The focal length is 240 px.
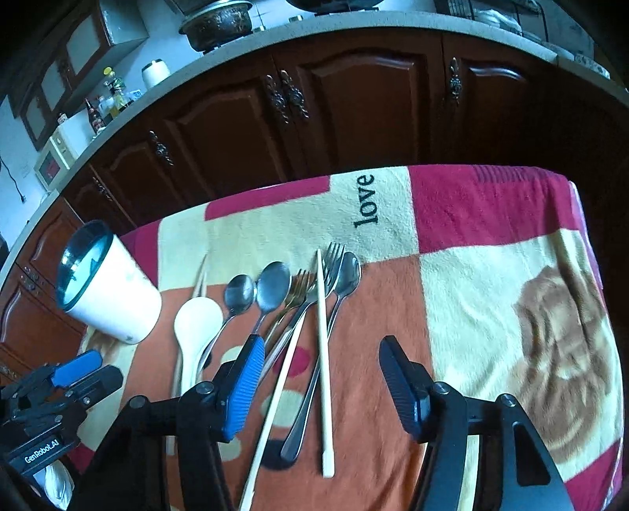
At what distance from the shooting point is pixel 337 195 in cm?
24.0

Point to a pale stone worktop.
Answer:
(243, 43)

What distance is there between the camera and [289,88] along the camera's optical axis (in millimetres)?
444

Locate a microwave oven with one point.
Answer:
[53, 159]

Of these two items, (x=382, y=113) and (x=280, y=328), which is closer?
(x=280, y=328)

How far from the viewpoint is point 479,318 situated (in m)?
0.175

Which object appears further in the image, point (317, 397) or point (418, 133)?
point (418, 133)

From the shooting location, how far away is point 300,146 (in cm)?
58.3

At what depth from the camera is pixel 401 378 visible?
0.085m

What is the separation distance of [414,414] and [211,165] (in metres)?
0.771

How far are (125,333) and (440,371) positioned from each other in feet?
1.118

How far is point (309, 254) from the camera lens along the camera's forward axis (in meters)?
0.251

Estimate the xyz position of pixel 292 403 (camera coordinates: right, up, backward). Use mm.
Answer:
(-20, -99, -177)

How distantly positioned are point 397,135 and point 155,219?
0.918 meters

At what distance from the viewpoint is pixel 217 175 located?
66.1cm

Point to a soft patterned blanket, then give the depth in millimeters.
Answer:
[491,274], 190 millimeters

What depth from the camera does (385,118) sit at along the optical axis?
0.495m

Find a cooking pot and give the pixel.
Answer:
[218,21]

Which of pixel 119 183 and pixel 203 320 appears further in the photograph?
pixel 119 183

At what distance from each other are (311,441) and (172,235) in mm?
303

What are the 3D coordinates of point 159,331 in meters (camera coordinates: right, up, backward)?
(-0.197, -0.065, -0.254)
